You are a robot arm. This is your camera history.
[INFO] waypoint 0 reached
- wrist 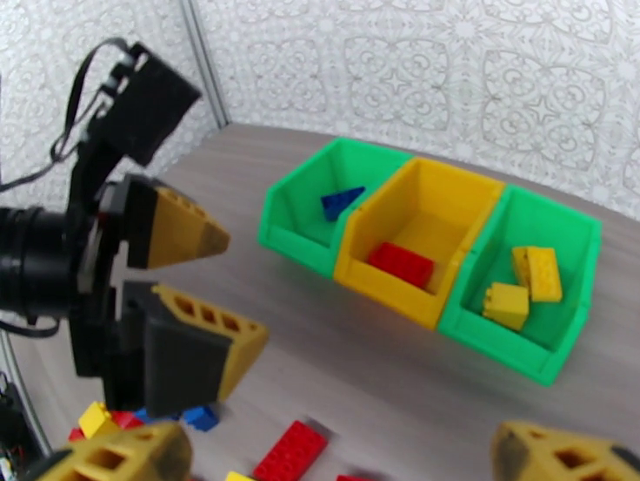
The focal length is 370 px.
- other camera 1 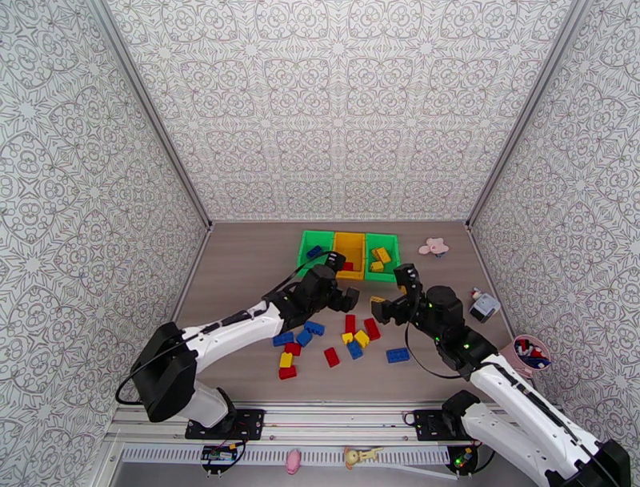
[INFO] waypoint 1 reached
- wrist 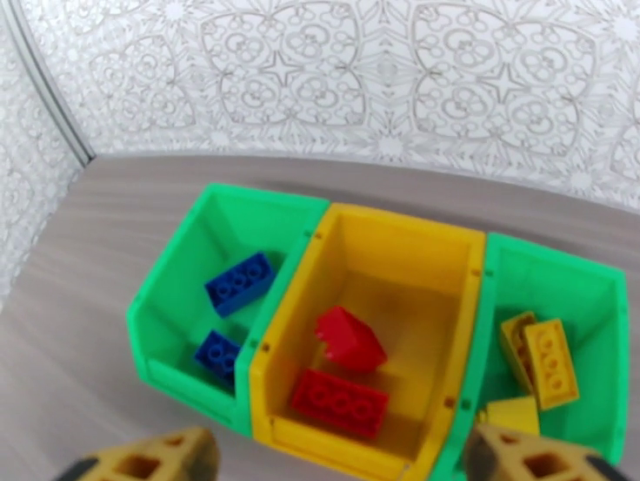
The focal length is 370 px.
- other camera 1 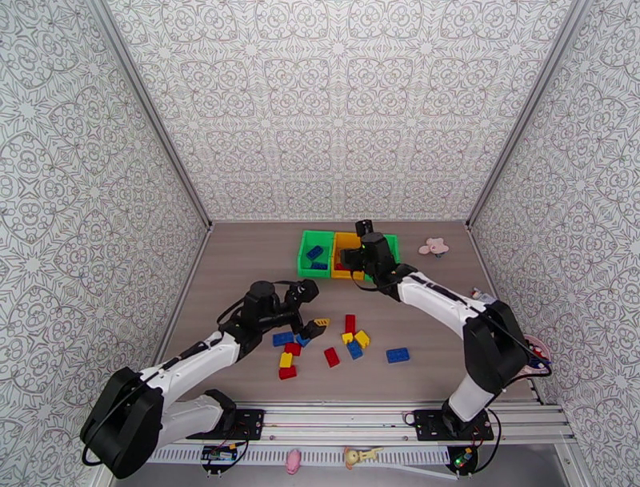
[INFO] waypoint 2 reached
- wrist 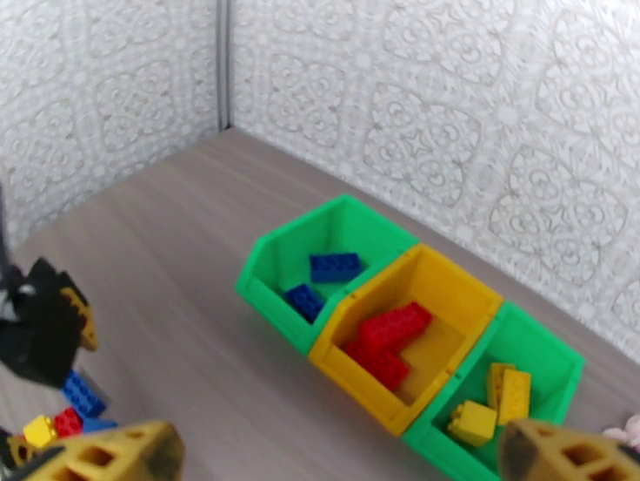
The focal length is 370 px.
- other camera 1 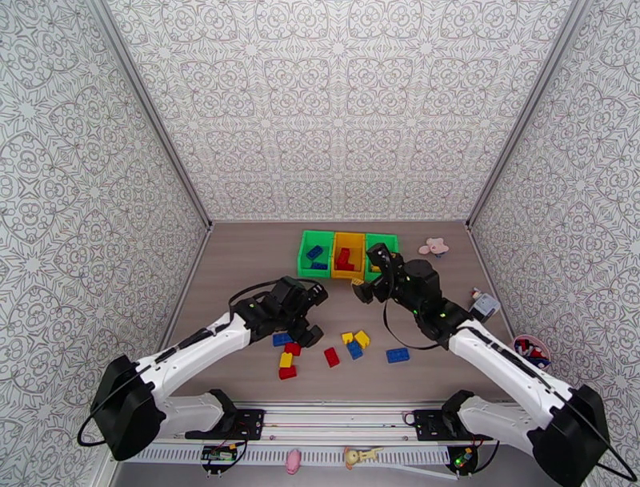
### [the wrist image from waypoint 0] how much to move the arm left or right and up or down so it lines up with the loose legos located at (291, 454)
4.6 centimetres left, then 17.6 centimetres down

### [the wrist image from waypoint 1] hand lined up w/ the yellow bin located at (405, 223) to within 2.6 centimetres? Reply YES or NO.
NO

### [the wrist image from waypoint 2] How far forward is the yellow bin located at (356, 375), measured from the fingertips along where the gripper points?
around 19.0 centimetres

